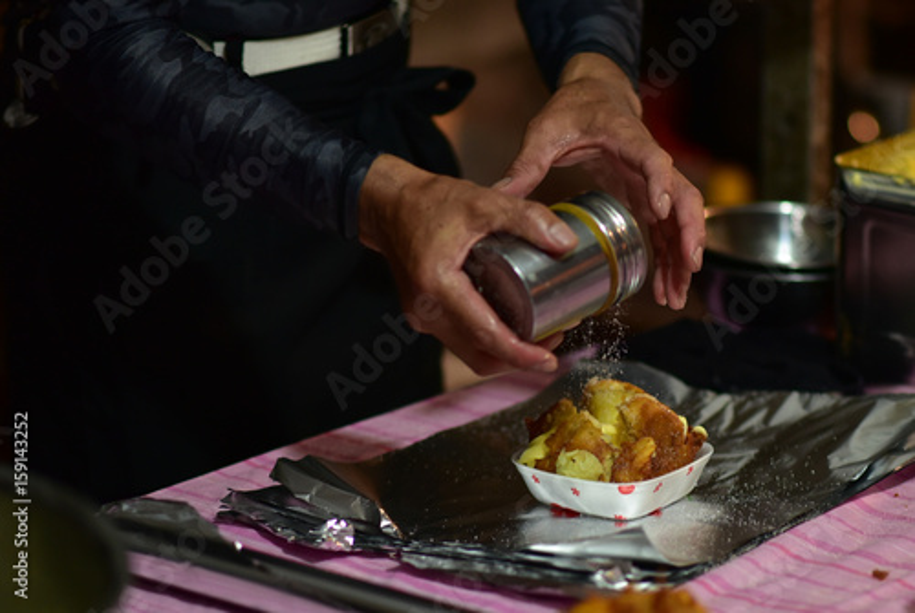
<question>Give an estimate of the overall length of the metal spice shaker. I need it in m. No need to be exact.</question>
<answer>0.09</answer>
<question>Tell me how long the fried food at pixel (612, 436) is, end to end. I need it in m. No need to be exact.</question>
<answer>0.10</answer>
<question>The metal spice shaker less wide than 0.03 m?</question>
<answer>no</answer>
<question>How far is the fried food at pixel (612, 436) away from the metal bowl at pixel (769, 264) (m)? No need to be exact.</question>
<answer>0.29</answer>
<question>Camera-wise, the metal bowl or the metal spice shaker, which is closer?</question>
<answer>metal spice shaker</answer>
<question>which one closer to camera, the metal belt buckle or the fried food at pixel (612, 436)?</question>
<answer>fried food</answer>
